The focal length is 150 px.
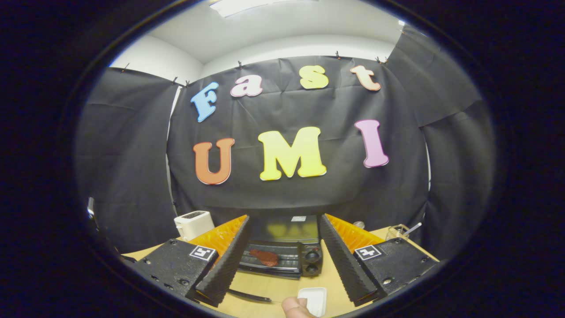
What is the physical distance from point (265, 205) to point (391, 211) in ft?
2.489

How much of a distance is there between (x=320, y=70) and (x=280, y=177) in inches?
35.04

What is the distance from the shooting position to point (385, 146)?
661mm

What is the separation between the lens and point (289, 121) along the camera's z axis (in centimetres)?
80.2

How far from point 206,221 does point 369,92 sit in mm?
1360

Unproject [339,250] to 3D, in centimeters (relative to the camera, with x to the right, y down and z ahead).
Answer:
(4.1, 7.5, 8.0)

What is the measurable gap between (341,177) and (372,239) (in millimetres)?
666

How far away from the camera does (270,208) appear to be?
2.386ft

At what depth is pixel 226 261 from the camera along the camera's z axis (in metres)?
0.063

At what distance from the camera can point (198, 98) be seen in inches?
34.85

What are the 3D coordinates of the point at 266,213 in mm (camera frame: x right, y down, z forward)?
(-95, 319, 725)

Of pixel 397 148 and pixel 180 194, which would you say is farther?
pixel 180 194

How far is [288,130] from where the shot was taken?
0.797 m

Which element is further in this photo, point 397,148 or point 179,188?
point 179,188

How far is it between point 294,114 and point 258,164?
39.2 cm

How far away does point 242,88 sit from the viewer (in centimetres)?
85.2

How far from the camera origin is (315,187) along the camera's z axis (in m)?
0.723

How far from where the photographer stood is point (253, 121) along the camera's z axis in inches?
32.46

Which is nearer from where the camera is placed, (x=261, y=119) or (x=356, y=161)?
(x=356, y=161)

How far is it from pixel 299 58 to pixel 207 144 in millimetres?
1019

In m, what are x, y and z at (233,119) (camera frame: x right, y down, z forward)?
(-0.321, -0.308, 0.824)
